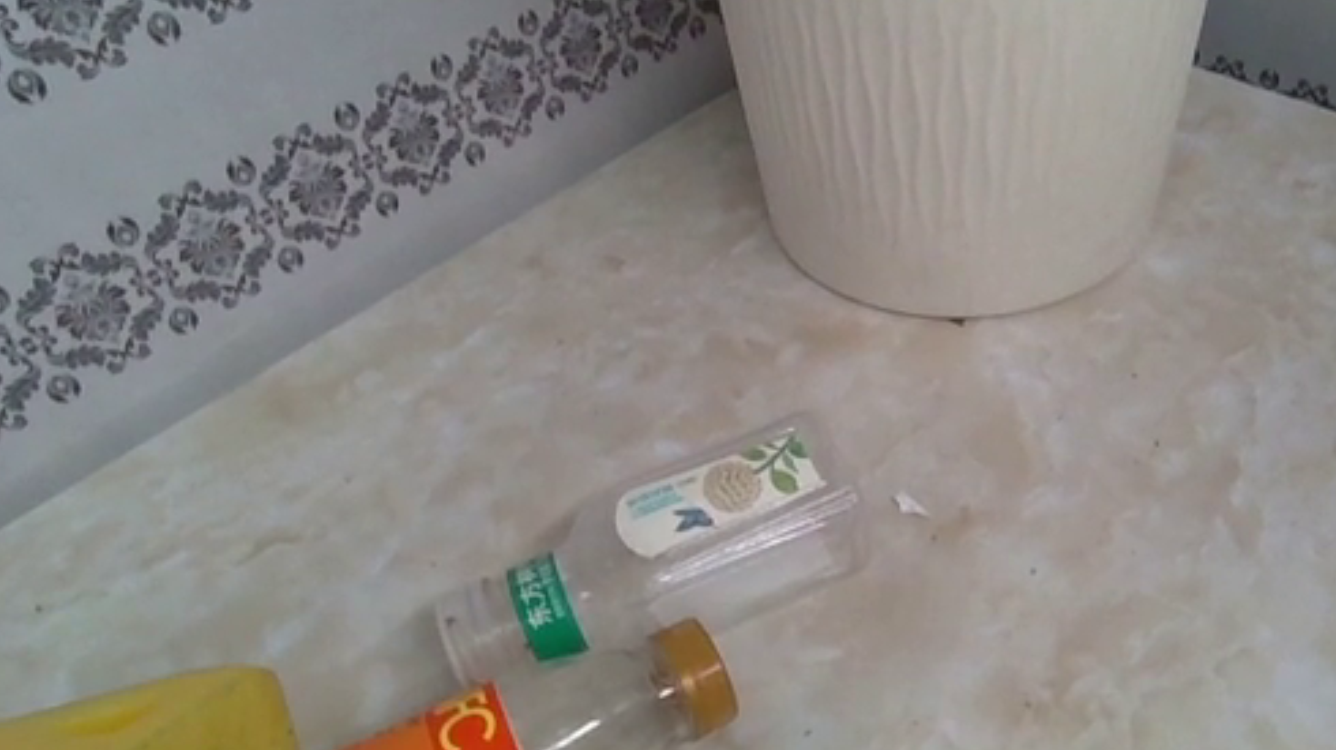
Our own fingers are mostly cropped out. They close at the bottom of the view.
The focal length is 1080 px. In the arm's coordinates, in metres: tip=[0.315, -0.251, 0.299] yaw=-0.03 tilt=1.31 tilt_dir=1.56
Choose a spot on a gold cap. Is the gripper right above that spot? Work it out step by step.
Gold cap: at (685, 650)
Where the gripper would land: below the picture
Error right in the picture ≈ -0.066 m
Error up in the picture ≈ 0.164 m
Picture right, in the arm's axes = (cos(yaw), sin(yaw)) = (cos(-0.03), sin(-0.03)) = (1.000, -0.030)
Picture up, in the arm's axes = (-sin(yaw), cos(yaw)) = (0.030, 1.000)
Move = error right * picture right + error up * picture up = -0.066 * (1.000, -0.030) + 0.164 * (0.030, 1.000) = (-0.061, 0.166) m
New position = tip + move = (0.315, -0.251) + (-0.061, 0.166) = (0.254, -0.085) m
Distance to move = sqrt((-0.061)^2 + 0.166^2) = 0.177 m
Lined up (within 0.02 m)? 0.177 >= 0.02, so no
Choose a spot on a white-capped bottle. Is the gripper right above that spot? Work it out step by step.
White-capped bottle: at (715, 535)
Where the gripper would land: below the picture
Error right in the picture ≈ -0.056 m
Error up in the picture ≈ 0.202 m
Picture right, in the arm's axes = (cos(yaw), sin(yaw)) = (cos(-0.03), sin(-0.03)) = (1.000, -0.030)
Picture up, in the arm's axes = (-sin(yaw), cos(yaw)) = (0.030, 1.000)
Move = error right * picture right + error up * picture up = -0.056 * (1.000, -0.030) + 0.202 * (0.030, 1.000) = (-0.050, 0.204) m
New position = tip + move = (0.315, -0.251) + (-0.050, 0.204) = (0.265, -0.047) m
Distance to move = sqrt((-0.050)^2 + 0.204^2) = 0.210 m
Lined up (within 0.02 m)? 0.210 >= 0.02, so no
